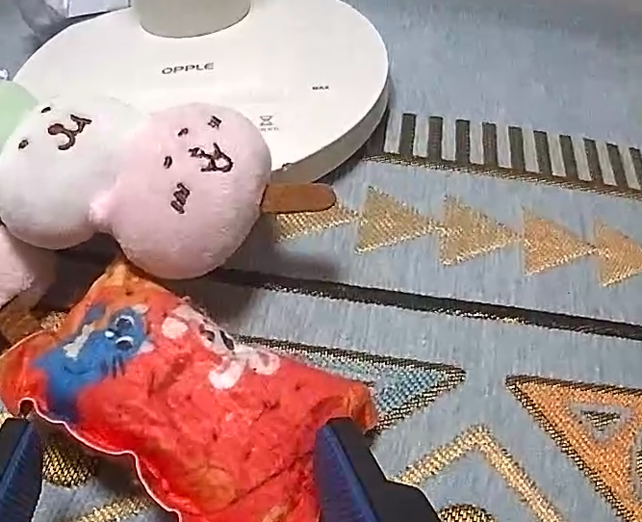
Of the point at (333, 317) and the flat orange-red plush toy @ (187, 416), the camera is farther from the point at (333, 317).
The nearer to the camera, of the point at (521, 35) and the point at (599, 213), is the point at (599, 213).
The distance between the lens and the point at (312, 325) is 16.6 cm.
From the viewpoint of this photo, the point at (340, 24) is 24.1 cm away.
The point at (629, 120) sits 22.9 cm from the camera.
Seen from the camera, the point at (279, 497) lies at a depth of 11.8 cm.
